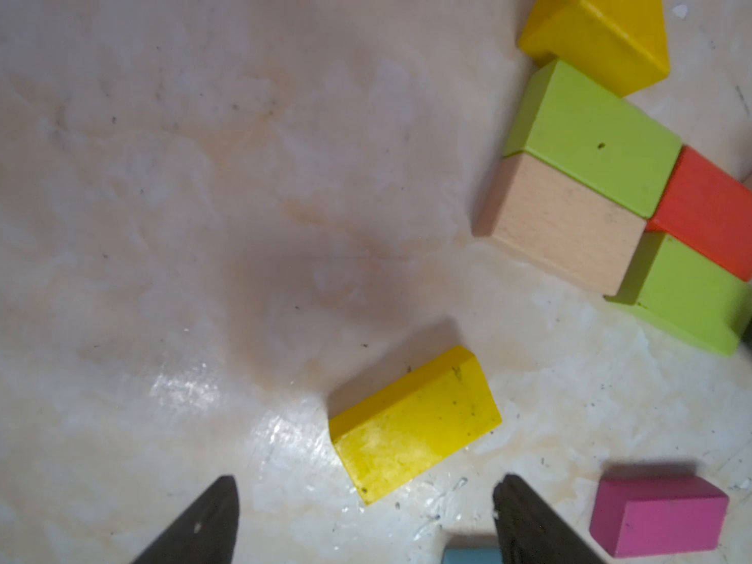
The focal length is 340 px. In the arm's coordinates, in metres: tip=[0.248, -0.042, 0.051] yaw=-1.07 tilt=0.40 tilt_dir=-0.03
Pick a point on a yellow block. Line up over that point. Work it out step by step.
Yellow block: at (412, 423)
Going straight down, the gripper lands at: (350, 442)
Error right in the picture ≈ 0.023 m
Error up in the picture ≈ 0.005 m
Picture right, in the arm's axes = (cos(yaw), sin(yaw)) = (cos(-1.07), sin(-1.07)) = (0.480, -0.877)
Picture up, in the arm's axes = (-sin(yaw), cos(yaw)) = (0.877, 0.480)
Move = error right · picture right + error up · picture up = 0.023 · (0.480, -0.877) + 0.005 · (0.877, 0.480) = (0.015, -0.018) m
Target = tip + move = (0.248, -0.042) + (0.015, -0.018) = (0.263, -0.060) m
Distance to move = √(0.015² + (-0.018)²) = 0.023 m
Already lined up (within 0.02 m)? 0.023 ≥ 0.02, so no
